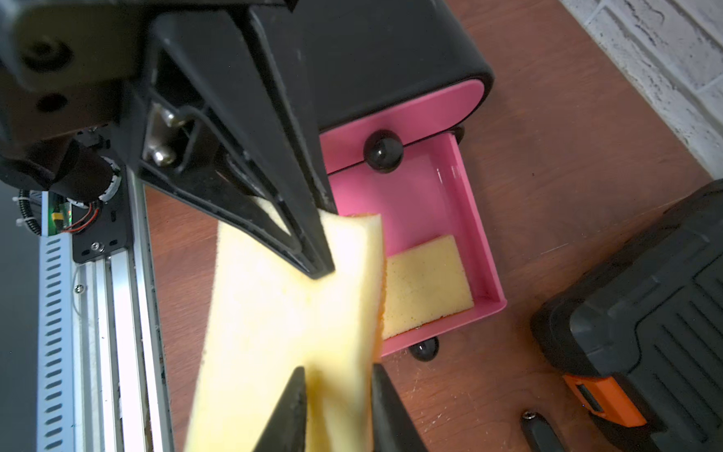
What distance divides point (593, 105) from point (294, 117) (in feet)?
1.643

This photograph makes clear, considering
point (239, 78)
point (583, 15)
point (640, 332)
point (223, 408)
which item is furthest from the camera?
point (583, 15)

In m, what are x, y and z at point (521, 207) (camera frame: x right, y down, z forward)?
(0.201, -0.022, 0.368)

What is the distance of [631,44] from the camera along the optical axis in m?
0.410

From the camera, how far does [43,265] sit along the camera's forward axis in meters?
0.319

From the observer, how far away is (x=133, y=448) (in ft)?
0.891

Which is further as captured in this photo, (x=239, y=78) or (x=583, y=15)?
(x=583, y=15)

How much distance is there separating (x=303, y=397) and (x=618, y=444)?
1.136 ft

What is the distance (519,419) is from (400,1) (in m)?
0.377

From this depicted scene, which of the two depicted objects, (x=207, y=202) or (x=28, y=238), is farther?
(x=28, y=238)

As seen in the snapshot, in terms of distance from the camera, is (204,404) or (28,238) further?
(28,238)

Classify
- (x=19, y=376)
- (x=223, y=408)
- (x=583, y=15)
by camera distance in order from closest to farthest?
(x=223, y=408) < (x=19, y=376) < (x=583, y=15)

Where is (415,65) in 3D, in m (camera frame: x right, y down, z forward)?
(0.037, -0.105, 0.198)

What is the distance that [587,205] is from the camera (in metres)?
0.372

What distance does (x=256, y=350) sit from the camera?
105 millimetres

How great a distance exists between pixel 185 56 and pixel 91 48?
2.1 cm

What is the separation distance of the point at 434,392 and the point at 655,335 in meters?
0.191

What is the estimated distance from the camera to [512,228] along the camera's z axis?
359mm

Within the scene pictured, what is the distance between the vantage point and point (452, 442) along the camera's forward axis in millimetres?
288

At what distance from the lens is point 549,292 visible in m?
0.336

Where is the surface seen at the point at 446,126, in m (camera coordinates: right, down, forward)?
(0.072, -0.080, 0.244)

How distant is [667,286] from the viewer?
0.854 ft

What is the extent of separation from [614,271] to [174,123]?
356 millimetres
